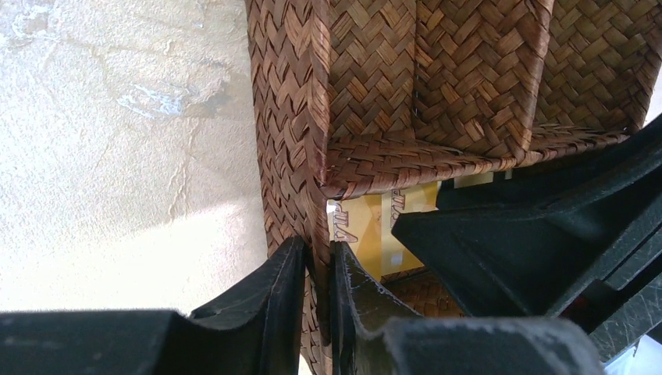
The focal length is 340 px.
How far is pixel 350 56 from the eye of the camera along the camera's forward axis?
17.2 cm

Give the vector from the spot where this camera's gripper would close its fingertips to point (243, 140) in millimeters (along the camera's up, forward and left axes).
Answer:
(49, 20, 38)

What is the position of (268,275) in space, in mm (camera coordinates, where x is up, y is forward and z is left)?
(-25, 97, 19)

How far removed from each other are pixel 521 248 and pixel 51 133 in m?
0.20

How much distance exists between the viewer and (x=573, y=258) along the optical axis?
0.401ft

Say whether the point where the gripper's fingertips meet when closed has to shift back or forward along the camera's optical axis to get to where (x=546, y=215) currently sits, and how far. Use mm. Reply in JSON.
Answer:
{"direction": "back", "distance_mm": 20}

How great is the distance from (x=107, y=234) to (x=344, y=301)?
13.0 cm

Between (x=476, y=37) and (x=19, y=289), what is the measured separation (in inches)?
9.12

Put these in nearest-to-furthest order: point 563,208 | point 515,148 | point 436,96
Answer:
point 563,208
point 515,148
point 436,96

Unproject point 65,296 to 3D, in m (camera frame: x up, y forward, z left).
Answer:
(-0.050, 0.154, 0.125)

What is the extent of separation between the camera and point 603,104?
20.2cm

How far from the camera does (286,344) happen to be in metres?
0.08

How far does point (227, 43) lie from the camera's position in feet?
0.50

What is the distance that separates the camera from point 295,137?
12.2 cm

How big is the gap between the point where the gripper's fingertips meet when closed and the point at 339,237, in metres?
0.05

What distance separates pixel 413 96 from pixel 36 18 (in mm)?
169

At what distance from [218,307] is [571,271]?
12.2 centimetres

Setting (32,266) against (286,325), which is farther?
(32,266)

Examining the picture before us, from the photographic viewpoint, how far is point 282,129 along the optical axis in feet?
0.43

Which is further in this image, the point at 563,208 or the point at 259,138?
the point at 259,138

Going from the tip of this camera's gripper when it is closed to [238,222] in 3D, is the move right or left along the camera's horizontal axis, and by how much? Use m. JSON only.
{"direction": "left", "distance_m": 0.045}

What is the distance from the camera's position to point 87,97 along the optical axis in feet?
0.44

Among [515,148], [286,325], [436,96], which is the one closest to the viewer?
[286,325]

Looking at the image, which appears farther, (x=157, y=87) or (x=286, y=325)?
(x=157, y=87)

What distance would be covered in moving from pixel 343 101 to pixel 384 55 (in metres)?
0.03

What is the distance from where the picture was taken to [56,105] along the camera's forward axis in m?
0.13

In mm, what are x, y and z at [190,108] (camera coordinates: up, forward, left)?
(36, 153, 66)
